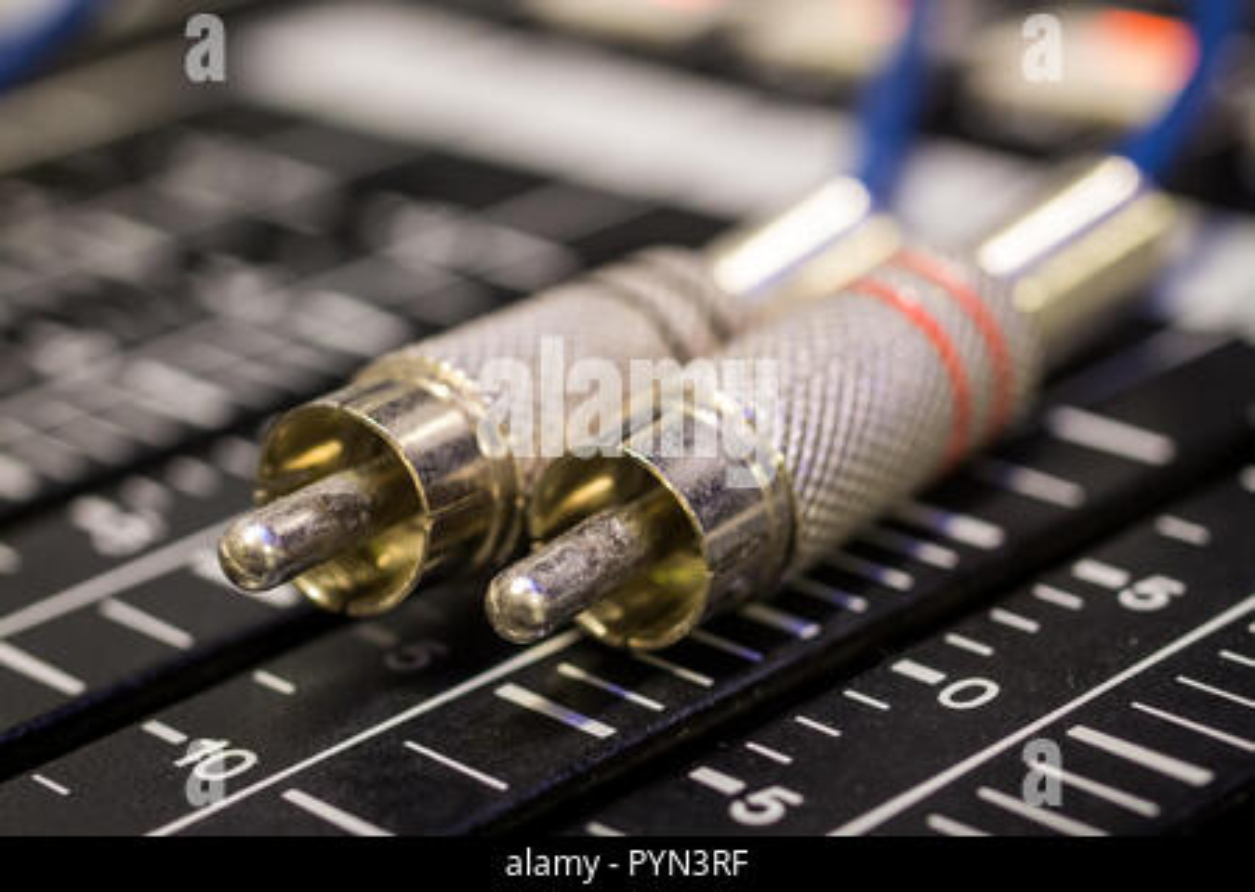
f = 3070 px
Estimate the camera's range to the gold plated plug tip at (578, 570).
1) 0.13 metres
2) 0.06 metres

1)

Edge to edge, how wide is the rca connector at (826, 419), in metres? Round it.

0.01 metres

